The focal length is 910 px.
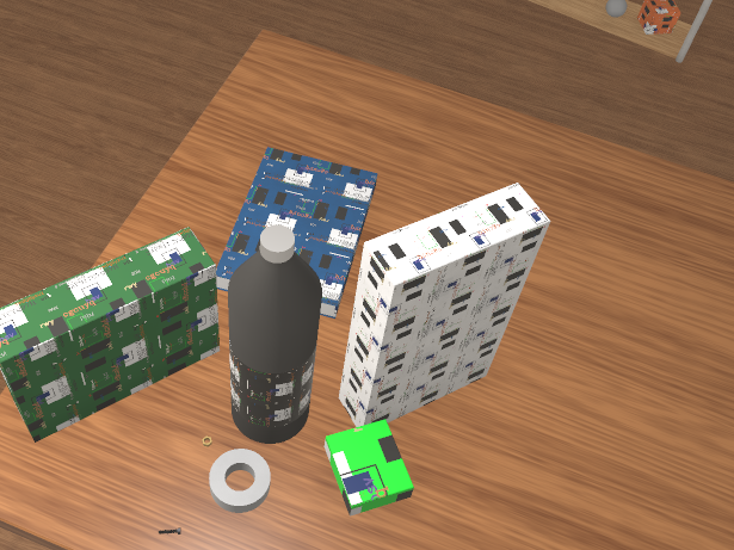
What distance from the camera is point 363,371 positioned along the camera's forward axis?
37.08 inches

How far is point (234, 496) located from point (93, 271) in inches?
10.80

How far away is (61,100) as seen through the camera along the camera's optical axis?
216.9 centimetres

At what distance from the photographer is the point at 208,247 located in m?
1.158

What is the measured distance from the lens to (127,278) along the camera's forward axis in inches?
35.87

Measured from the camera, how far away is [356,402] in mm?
999

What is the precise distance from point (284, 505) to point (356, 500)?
7.9cm

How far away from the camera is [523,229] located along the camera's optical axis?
0.844 m

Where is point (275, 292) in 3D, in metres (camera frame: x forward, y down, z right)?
(0.804, 0.016, -0.081)

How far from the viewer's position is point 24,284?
1851 millimetres

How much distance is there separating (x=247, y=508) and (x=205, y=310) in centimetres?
21.5

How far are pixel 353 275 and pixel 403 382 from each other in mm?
226

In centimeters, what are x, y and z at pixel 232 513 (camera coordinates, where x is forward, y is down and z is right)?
(95.6, 25.1, -14.2)

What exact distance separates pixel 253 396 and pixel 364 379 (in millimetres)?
116

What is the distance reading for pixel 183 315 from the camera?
96.7 cm

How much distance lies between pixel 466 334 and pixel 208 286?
0.904 ft

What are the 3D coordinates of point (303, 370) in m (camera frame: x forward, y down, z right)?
(0.905, 0.095, -0.063)

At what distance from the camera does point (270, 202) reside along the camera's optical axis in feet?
3.860
